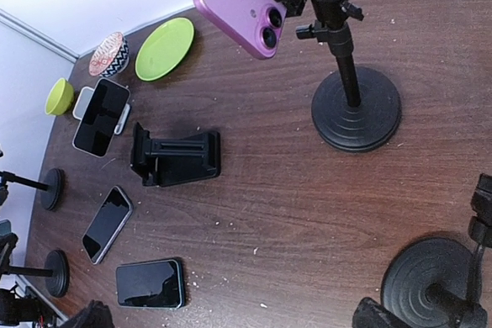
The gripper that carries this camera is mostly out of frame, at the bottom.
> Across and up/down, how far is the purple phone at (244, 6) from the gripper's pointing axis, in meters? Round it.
0.01 m right, then 0.11 m up
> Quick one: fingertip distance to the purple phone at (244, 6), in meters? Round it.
0.17 m
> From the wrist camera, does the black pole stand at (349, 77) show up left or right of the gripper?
Right
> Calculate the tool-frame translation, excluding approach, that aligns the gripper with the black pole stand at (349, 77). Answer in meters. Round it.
0.12 m right, then 0.07 m up
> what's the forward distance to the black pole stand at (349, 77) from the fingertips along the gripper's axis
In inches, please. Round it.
8 in
